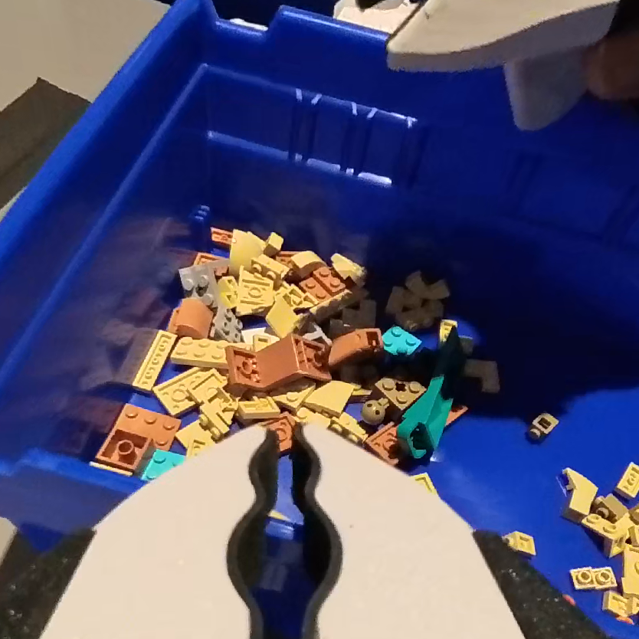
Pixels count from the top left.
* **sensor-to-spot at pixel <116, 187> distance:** 8.7 inches
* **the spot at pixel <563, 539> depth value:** 9.4 inches
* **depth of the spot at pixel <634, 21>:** 7.3 inches
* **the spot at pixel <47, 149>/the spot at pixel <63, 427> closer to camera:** the spot at pixel <63, 427>
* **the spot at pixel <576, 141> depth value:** 10.6 inches
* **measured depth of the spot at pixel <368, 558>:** 3.3 inches
